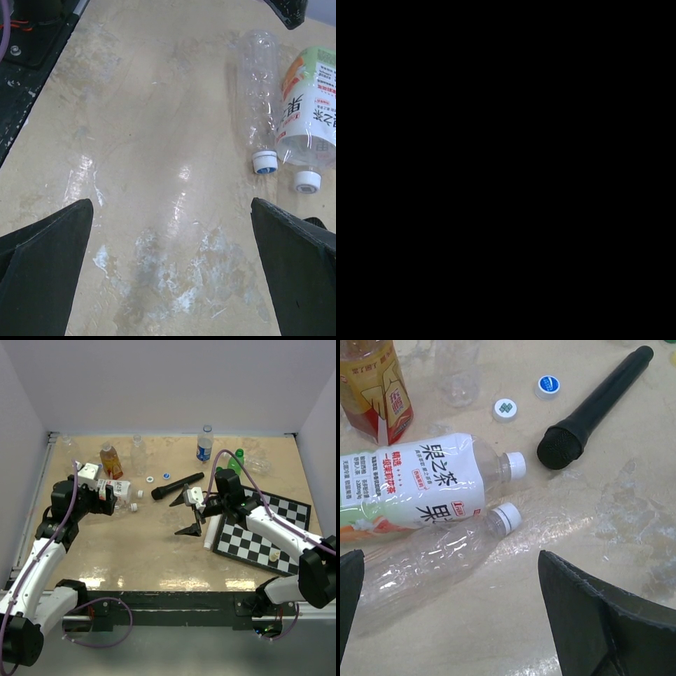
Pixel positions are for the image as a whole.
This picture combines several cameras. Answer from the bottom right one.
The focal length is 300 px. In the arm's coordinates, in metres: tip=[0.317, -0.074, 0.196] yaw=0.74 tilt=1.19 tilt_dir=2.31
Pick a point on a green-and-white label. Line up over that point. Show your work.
Green-and-white label: pixel (394, 485)
Where the gripper would land: (454, 587)
Error right in the image ~ -0.055 m
Error up in the image ~ 0.084 m
Image right, in the arm's axes = (cos(yaw), sin(yaw)) = (cos(0.74), sin(0.74)) = (0.738, 0.674)
Image up, in the arm's axes = (-sin(yaw), cos(yaw)) = (-0.674, 0.738)
Move = error right * image right + error up * image up = -0.055 * (0.738, 0.674) + 0.084 * (-0.674, 0.738) = (-0.097, 0.025) m
New position = tip + move = (0.317, -0.074) + (-0.097, 0.025) = (0.220, -0.049) m
Length of the move = sqrt((-0.097)**2 + 0.025**2) = 0.100 m
Lined up to begin with (within 0.02 m)? 0.100 >= 0.02, so no
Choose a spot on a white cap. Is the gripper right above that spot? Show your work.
White cap: pixel (515, 463)
Where the gripper would land: (454, 587)
Error right in the image ~ 0.062 m
Error up in the image ~ 0.120 m
Image right, in the arm's axes = (cos(yaw), sin(yaw)) = (cos(0.74), sin(0.74)) = (0.738, 0.674)
Image up, in the arm's axes = (-sin(yaw), cos(yaw)) = (-0.674, 0.738)
Move = error right * image right + error up * image up = 0.062 * (0.738, 0.674) + 0.120 * (-0.674, 0.738) = (-0.035, 0.130) m
New position = tip + move = (0.317, -0.074) + (-0.035, 0.130) = (0.282, 0.056) m
Length of the move = sqrt((-0.035)**2 + 0.130**2) = 0.135 m
Lined up (within 0.02 m)? 0.135 >= 0.02, so no
